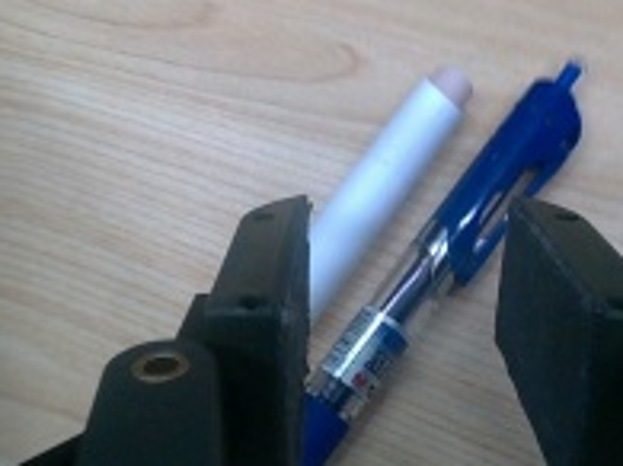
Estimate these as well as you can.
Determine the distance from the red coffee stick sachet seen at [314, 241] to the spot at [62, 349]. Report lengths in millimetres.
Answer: not in frame
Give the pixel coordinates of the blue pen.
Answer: [461, 263]
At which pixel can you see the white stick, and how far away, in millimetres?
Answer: [384, 170], 145mm
